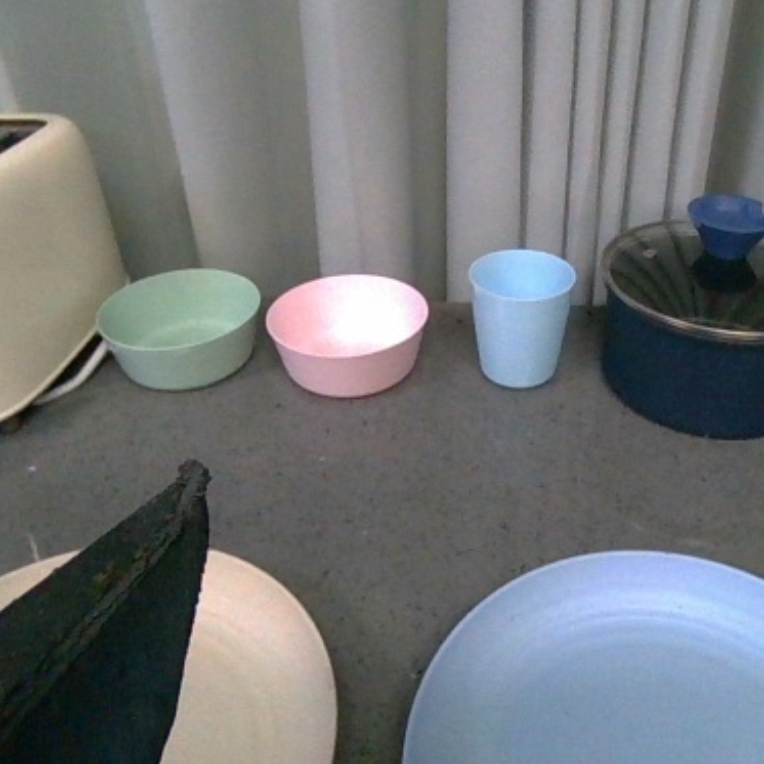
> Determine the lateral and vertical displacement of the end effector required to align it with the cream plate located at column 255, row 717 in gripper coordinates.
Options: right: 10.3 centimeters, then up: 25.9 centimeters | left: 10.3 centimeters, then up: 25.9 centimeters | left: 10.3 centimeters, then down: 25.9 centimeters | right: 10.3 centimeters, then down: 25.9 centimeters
left: 10.3 centimeters, then down: 25.9 centimeters
